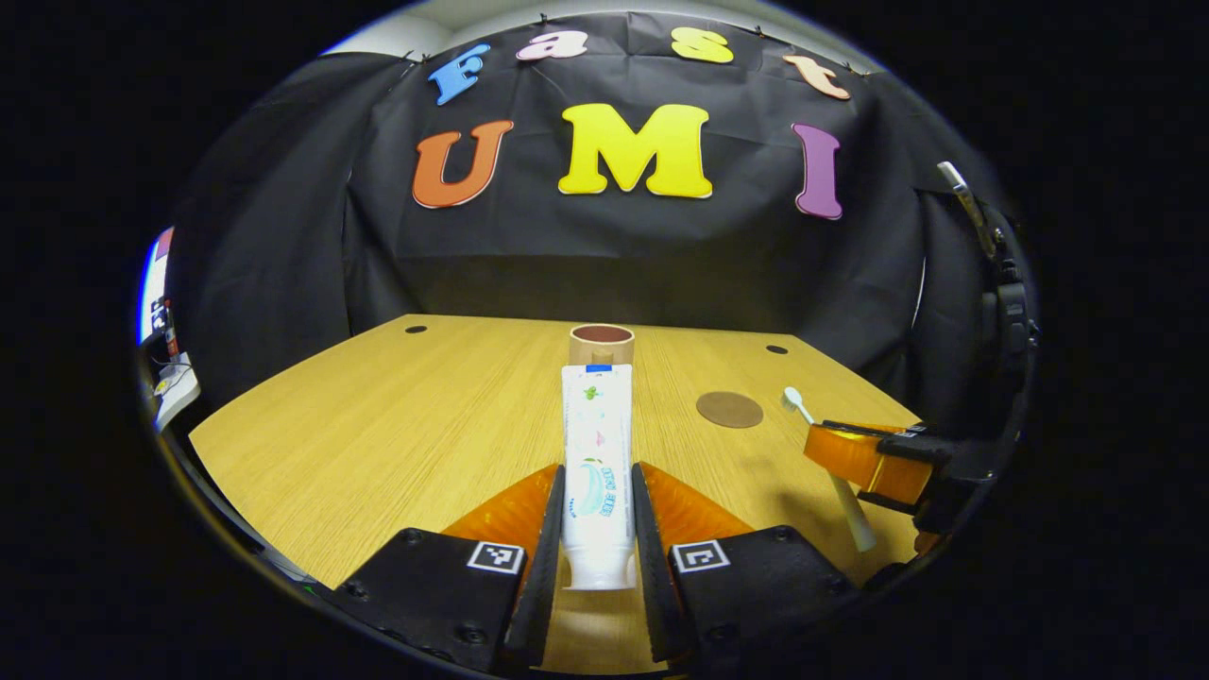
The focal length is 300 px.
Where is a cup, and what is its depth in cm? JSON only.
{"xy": [603, 345], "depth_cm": 30.9}
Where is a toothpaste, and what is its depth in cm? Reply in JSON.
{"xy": [598, 472], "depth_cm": 12.1}
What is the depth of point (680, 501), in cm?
10.4
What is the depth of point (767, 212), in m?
0.547
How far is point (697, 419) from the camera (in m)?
0.345
